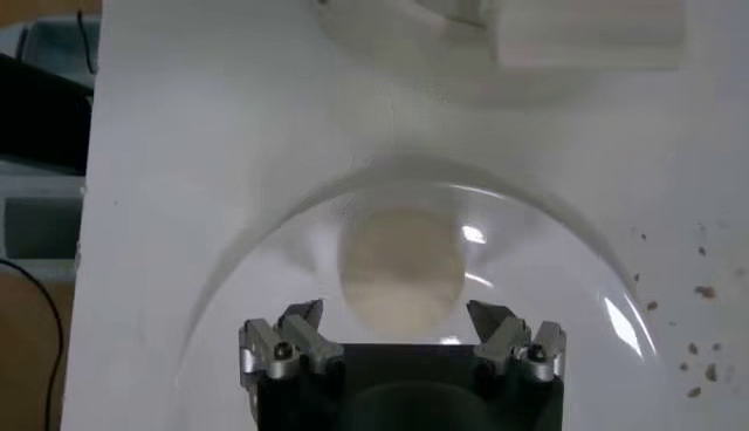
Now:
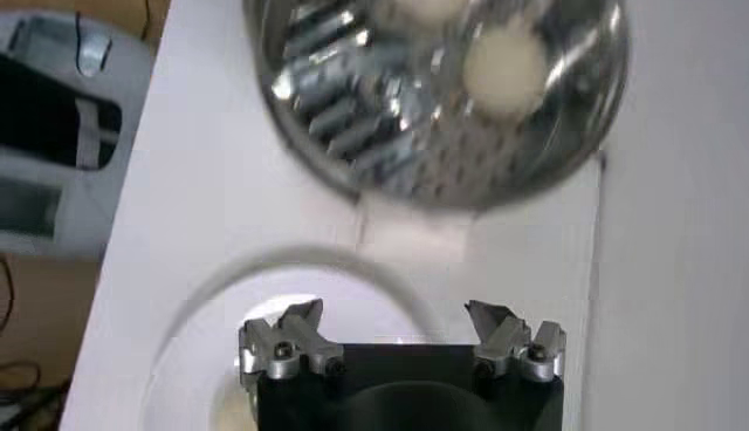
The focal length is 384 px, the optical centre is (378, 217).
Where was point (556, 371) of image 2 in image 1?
on the gripper
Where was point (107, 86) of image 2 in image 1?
hidden
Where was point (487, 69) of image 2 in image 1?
out of view
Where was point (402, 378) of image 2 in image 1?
on the gripper
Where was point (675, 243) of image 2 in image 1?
out of view
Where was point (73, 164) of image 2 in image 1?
hidden
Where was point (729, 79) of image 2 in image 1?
out of view
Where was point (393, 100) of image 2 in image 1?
out of view
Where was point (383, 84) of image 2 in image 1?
out of view
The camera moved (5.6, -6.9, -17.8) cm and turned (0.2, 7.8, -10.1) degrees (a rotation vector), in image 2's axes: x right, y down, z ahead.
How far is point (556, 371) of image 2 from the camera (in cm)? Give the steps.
In image 1: it moves with the camera, so can't triangulate
Estimated depth ≈ 15.0 cm
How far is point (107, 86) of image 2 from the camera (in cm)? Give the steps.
In image 1: hidden, so can't triangulate
Estimated depth ≈ 88.9 cm
